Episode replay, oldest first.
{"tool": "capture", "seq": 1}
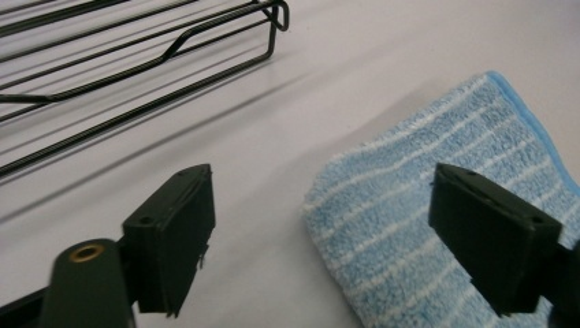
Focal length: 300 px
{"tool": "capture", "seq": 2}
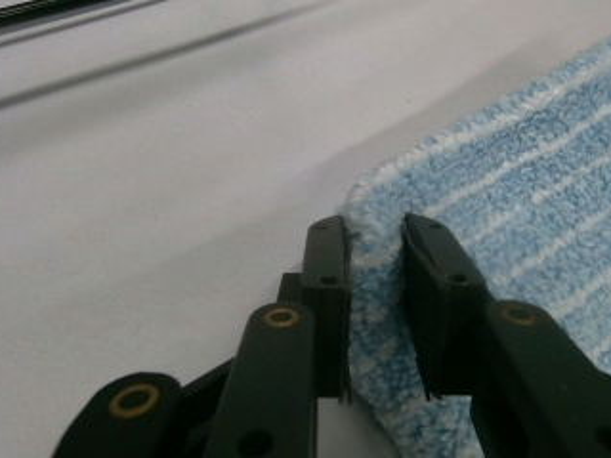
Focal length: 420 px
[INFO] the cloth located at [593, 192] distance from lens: 10.5 cm
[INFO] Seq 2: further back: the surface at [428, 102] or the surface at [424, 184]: the surface at [428, 102]
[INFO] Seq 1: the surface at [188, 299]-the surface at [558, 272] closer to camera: the surface at [558, 272]
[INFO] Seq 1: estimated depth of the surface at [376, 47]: 23.0 cm
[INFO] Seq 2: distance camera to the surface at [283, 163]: 12.7 cm
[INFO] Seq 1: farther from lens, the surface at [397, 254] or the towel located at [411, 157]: the towel located at [411, 157]
